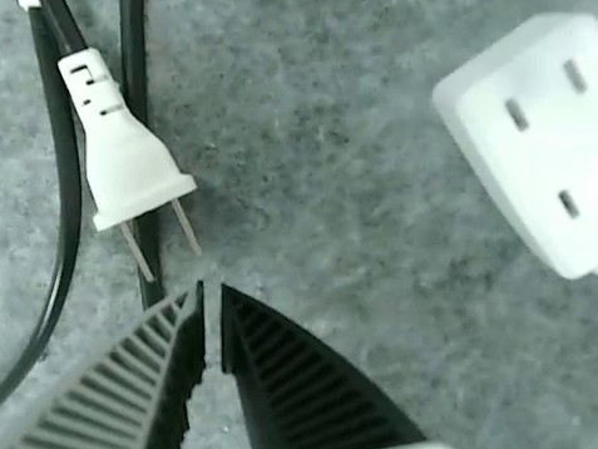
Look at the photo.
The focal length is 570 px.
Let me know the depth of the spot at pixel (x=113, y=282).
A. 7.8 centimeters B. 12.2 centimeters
B
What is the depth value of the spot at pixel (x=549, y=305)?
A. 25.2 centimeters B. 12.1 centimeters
B
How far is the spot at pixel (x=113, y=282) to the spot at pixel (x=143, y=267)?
1.1 centimeters.
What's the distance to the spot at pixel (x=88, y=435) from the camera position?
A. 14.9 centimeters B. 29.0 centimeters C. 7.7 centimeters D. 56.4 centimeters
C
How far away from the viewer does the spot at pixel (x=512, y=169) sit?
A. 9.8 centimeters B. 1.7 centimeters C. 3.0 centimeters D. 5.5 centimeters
A
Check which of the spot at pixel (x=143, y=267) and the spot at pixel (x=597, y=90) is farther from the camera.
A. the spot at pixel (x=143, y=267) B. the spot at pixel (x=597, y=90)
A
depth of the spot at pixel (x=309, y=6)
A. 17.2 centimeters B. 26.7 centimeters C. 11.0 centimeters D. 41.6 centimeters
C
